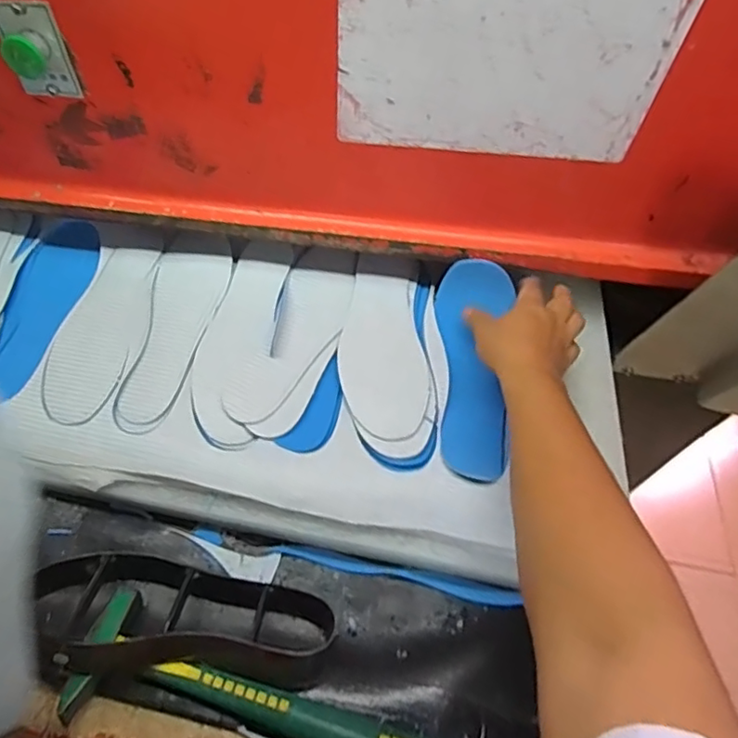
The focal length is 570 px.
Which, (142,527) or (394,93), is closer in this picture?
(394,93)

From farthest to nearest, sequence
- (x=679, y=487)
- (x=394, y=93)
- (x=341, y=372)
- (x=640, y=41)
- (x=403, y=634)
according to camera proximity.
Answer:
(x=679, y=487) > (x=341, y=372) > (x=403, y=634) > (x=394, y=93) > (x=640, y=41)

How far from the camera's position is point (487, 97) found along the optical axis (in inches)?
18.17

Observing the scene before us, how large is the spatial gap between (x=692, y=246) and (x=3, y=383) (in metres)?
0.70

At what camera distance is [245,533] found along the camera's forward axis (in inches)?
21.20

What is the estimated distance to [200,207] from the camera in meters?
0.59

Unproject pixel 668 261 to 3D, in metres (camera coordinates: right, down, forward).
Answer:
(0.285, -0.108, 0.584)

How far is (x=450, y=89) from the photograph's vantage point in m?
0.46

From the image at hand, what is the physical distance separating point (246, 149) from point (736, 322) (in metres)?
0.49

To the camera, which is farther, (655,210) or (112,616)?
(655,210)

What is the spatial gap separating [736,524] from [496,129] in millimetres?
1592

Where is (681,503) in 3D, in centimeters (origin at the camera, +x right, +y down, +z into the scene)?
(86.8, 36.8, 179.9)

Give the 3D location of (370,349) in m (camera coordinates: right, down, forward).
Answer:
(-0.002, -0.022, 0.599)

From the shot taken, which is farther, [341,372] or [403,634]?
[341,372]

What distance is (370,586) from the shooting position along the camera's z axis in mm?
542

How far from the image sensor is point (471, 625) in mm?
532

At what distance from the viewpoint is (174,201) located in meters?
0.58

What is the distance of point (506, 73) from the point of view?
0.44 m

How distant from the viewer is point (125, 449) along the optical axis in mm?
532

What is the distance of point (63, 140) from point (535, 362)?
1.672ft

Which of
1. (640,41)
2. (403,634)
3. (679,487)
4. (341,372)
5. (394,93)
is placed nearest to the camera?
(640,41)

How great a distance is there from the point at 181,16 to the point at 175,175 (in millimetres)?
177

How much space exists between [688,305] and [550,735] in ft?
1.31
